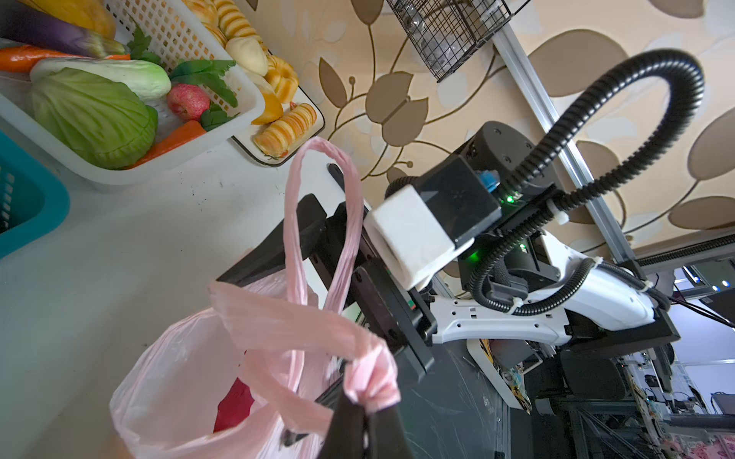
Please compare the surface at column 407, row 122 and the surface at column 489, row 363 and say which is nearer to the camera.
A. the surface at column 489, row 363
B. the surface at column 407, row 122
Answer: B
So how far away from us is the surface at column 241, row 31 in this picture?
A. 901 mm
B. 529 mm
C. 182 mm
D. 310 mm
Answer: B
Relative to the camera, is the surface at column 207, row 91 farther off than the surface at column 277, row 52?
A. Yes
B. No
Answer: B
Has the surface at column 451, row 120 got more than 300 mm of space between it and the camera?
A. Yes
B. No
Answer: A
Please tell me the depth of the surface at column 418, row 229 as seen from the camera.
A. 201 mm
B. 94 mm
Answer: B
